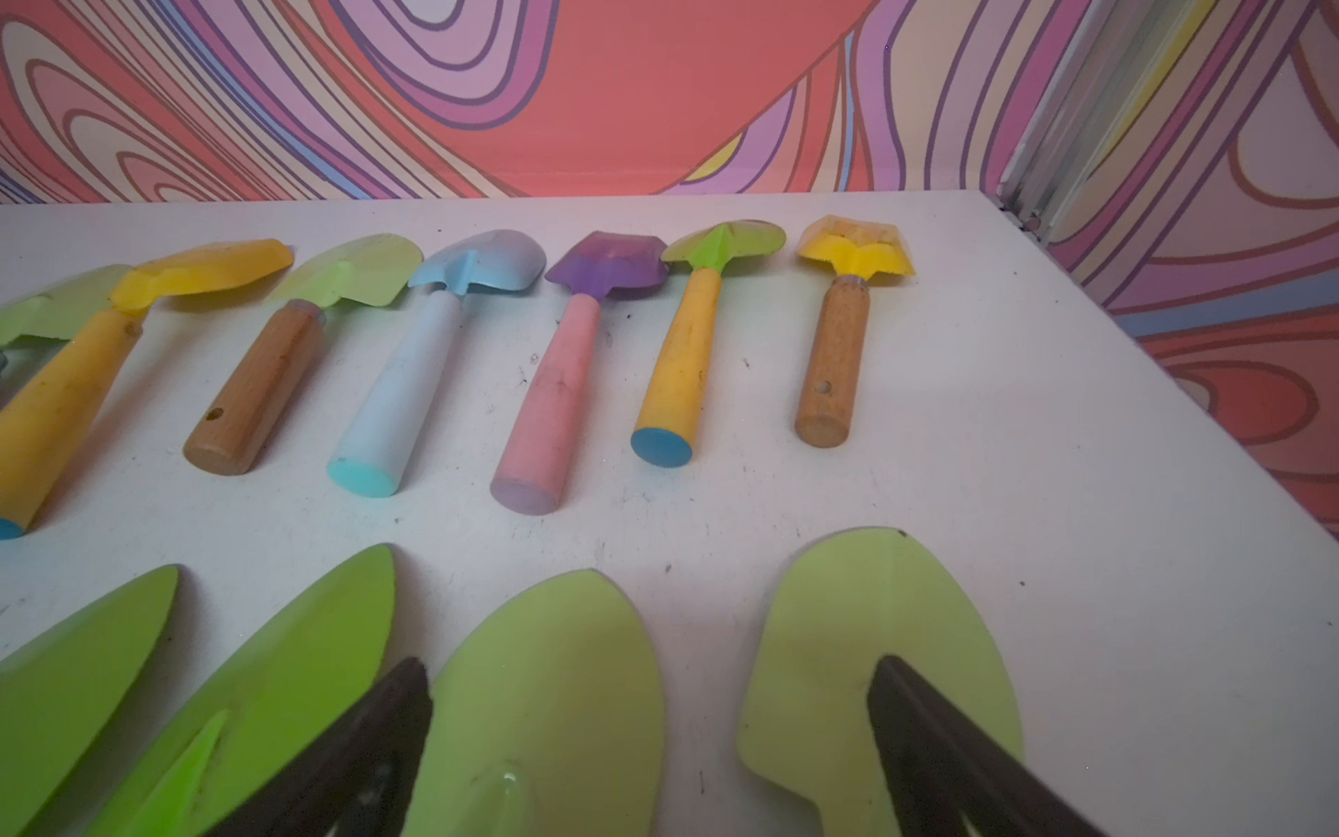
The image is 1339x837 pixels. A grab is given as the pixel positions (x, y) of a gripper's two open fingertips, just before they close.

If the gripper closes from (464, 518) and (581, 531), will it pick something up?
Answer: No

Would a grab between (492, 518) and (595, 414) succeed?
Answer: No

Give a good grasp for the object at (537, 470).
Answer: [[520, 402], [615, 416]]

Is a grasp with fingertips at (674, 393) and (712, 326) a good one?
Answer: No

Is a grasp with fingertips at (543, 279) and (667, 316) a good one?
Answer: Yes

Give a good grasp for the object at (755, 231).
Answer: [[653, 319], [748, 343]]

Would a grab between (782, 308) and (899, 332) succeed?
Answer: Yes

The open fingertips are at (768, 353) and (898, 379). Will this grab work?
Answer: Yes

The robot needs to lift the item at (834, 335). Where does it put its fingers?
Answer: [[785, 357], [878, 380]]

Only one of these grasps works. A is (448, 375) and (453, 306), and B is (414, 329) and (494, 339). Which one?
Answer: B

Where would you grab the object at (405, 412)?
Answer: [[381, 359], [478, 419]]

